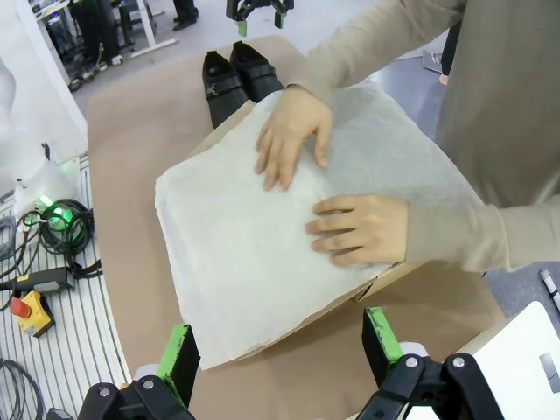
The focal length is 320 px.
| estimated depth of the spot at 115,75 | 2175 millimetres. |
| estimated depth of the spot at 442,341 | 384 millimetres. |
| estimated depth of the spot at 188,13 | 2408 millimetres. |
